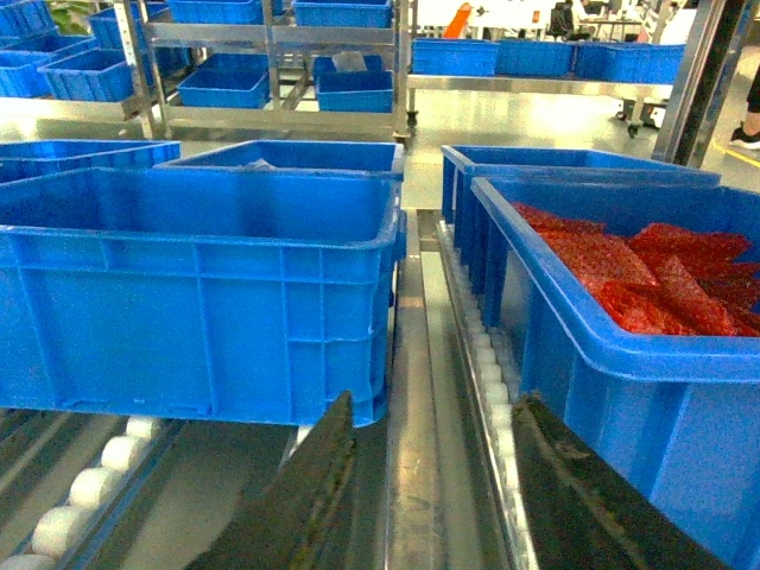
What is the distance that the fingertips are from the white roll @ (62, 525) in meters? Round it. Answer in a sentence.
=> That's about 0.34 m.
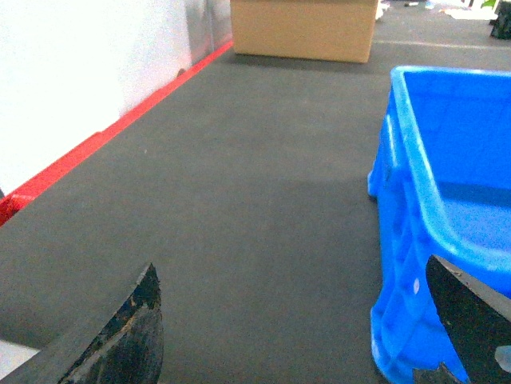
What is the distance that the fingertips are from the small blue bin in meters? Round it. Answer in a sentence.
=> That's about 0.14 m.
